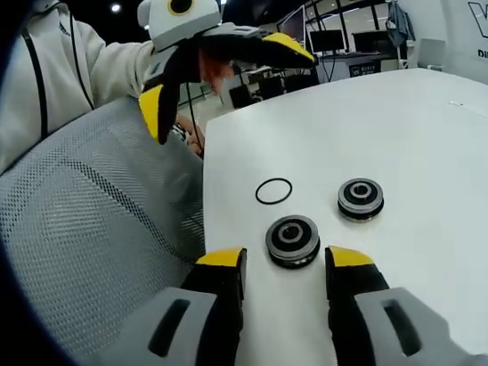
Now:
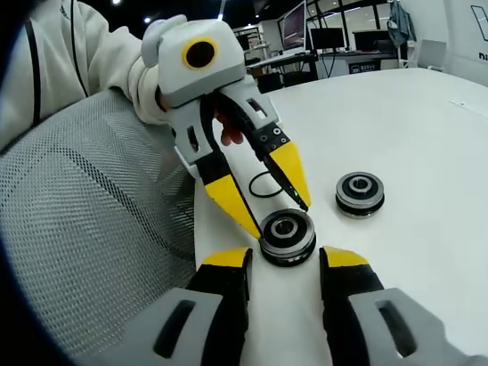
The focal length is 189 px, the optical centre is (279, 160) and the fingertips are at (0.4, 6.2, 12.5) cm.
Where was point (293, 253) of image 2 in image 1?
[299, 256]
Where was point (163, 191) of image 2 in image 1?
[170, 199]
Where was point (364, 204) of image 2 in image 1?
[365, 209]
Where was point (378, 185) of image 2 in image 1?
[378, 190]
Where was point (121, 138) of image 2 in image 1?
[128, 148]
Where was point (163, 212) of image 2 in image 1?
[170, 218]
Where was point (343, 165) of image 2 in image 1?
[344, 170]
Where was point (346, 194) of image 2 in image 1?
[348, 200]
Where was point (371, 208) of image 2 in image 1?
[372, 212]
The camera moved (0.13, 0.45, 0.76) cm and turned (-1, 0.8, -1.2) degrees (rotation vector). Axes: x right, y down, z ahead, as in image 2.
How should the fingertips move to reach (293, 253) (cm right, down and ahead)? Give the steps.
Same point in image 1: (299, 256)
Lens distortion: too large to triangulate
Depth by eye ≈ 11.4 cm
Right of the camera ≈ 1.0 cm
Down from the camera ≈ 6.2 cm
From the fingertips = (right, down, depth) − fingertips = (1.0, 6.2, 11.4) − (0.4, 6.2, 12.5) = (0.6, 0.0, -1.1) cm
If I closed now, would that point be between the fingertips? yes
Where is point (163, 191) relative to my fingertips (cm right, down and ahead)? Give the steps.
Same point in image 1: (170, 199)
Lens distortion: too large to triangulate
Depth by eye ≈ 20.1 cm
Right of the camera ≈ -14.4 cm
Down from the camera ≈ 3.9 cm
From the fingertips = (right, down, depth) − fingertips = (-14.4, 3.9, 20.1) − (0.4, 6.2, 12.5) = (-14.8, -2.3, 7.6) cm
If I closed now, would that point be between the fingertips? no
